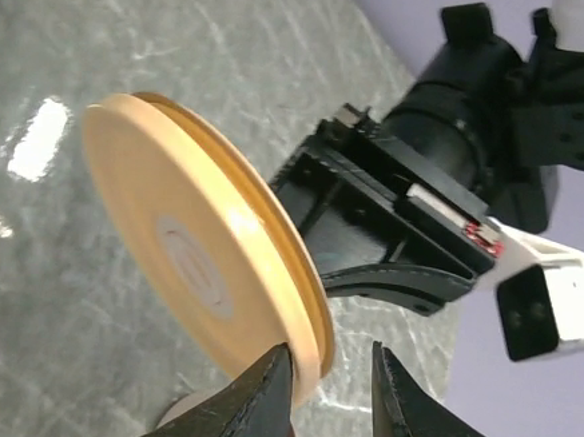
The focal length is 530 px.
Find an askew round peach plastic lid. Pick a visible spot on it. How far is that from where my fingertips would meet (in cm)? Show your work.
Where the fingertips would meet: at (329, 357), depth ≈ 14.9 cm
Askew round peach plastic lid: at (209, 234), depth ≈ 13.9 cm
Ahead = object depth − fingertip depth = 13.9 − 14.9 = -1.0 cm
Right of the fingertips ≈ -3.2 cm
Down from the fingertips ≈ -3.4 cm
Straight-line distance = √(ahead² + right² + down²) = √((-1.0)² + (-3.2)² + (-3.4)²) = 4.8 cm
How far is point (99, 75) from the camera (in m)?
0.404
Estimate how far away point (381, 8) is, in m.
0.683
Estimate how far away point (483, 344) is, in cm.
79.8
